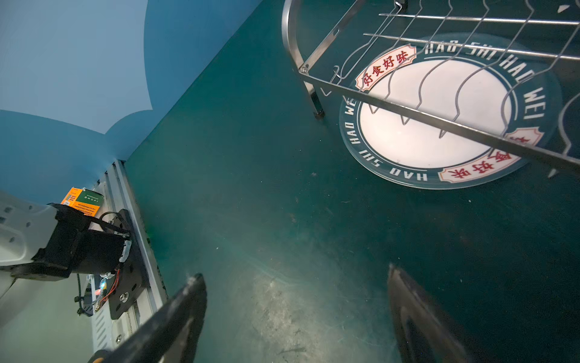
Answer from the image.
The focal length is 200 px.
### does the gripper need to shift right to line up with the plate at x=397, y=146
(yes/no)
yes

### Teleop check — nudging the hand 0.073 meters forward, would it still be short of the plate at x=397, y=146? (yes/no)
yes

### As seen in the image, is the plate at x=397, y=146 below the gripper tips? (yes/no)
no

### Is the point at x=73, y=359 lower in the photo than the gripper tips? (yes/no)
yes

